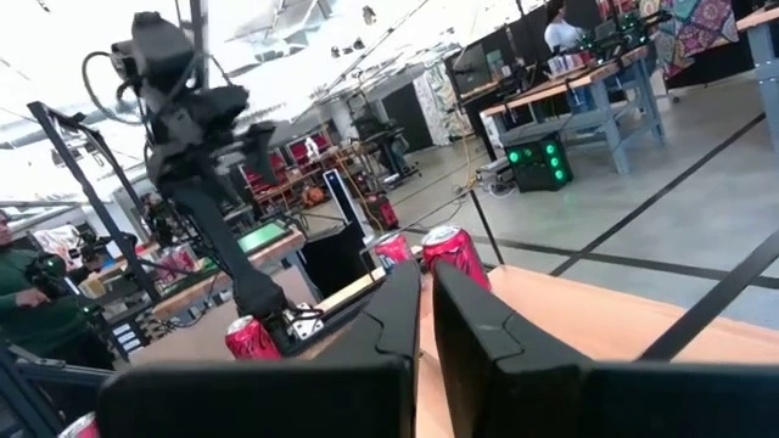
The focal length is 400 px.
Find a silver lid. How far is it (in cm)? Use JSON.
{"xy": [442, 232], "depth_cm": 51.1}
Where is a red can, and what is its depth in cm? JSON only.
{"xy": [247, 340], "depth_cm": 66.8}
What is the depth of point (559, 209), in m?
3.29
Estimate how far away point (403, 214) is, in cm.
481.9
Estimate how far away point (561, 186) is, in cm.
374.6
